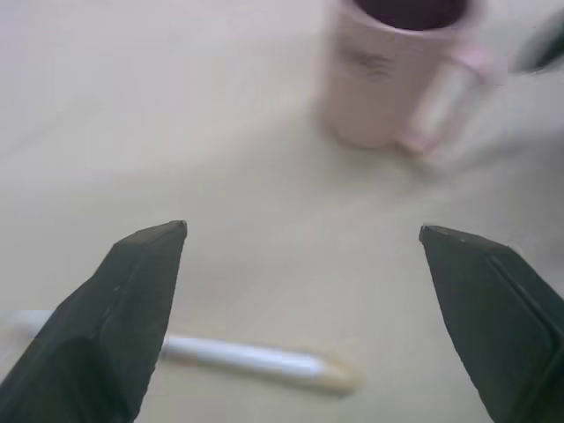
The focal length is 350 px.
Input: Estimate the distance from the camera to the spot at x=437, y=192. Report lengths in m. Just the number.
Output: 0.229
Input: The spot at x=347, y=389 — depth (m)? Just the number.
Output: 0.172
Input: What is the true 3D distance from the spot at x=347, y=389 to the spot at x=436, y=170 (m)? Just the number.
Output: 0.153
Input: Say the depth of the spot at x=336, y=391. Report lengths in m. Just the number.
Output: 0.172
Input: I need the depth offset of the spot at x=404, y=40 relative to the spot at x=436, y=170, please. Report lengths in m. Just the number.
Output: -0.064
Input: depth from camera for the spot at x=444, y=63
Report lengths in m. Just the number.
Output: 0.188
